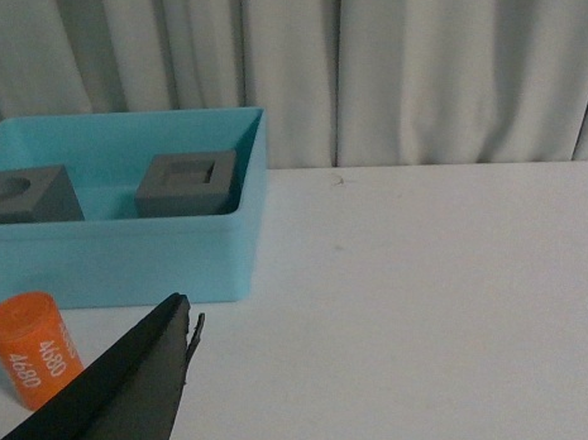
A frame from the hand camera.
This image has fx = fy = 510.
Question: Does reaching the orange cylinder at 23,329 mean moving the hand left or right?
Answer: left

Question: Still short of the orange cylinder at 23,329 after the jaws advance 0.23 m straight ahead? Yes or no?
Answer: no

